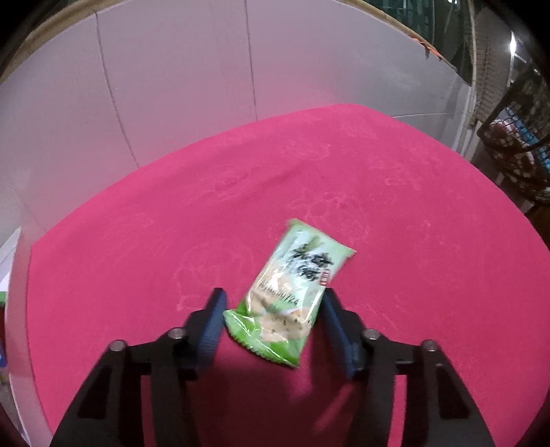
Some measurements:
(1) What is the direct line distance between the surface at x=118, y=178 and the surface at x=119, y=330? Answer in a sentence.
Solution: The distance is about 21 centimetres.
(2) The green snack packet at pixel x=290, y=296 is it farther from camera than the pink tablecloth at pixel x=275, y=189?
Solution: Nope
(3) depth from camera for the surface at x=241, y=327
Answer in a sentence.
Solution: It's about 10 centimetres away.
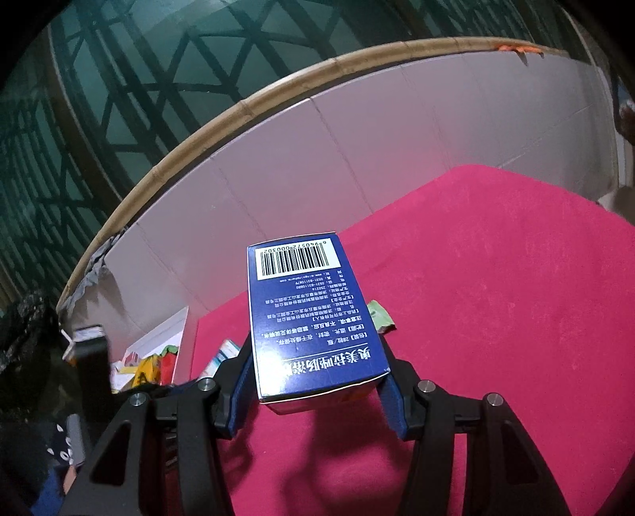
(4) What is the direct line distance between the surface at x=454, y=278 and the dark blue rectangular cardboard box at pixel x=310, y=314? Answer in a sentence.
Solution: The distance is about 21 centimetres.
(5) The surface at x=188, y=397 is it farther from camera than the dark blue rectangular cardboard box at pixel x=310, y=314?
Solution: Nope
(6) depth from camera for the surface at x=454, y=278
Answer in a sentence.
Solution: It's about 23 centimetres away.
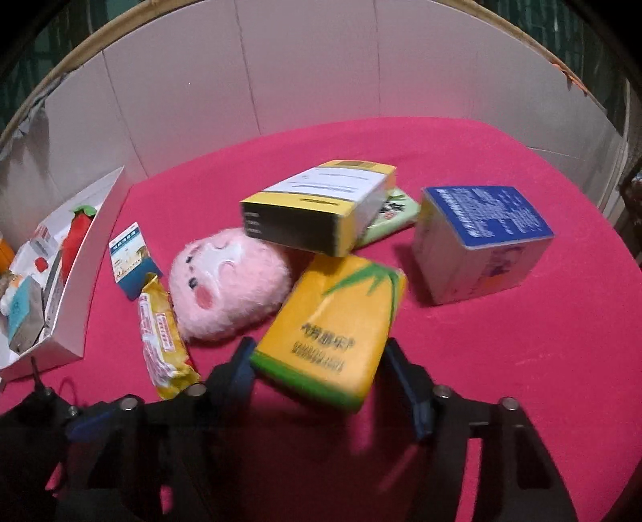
(7) What is the direct line distance between the blue-topped box at pixel x=481, y=237 and the curved white panel backdrop at pixel x=313, y=72? Answer in a sentence.
Solution: The distance is about 32 centimetres.
(8) The yellow-black box at pixel x=316, y=209 is it farther from camera than the magenta cloth at pixel x=481, y=160?
Solution: Nope
(9) depth from camera for the curved white panel backdrop at pixel x=313, y=72
Answer in a sentence.
Solution: It's about 26 centimetres away.
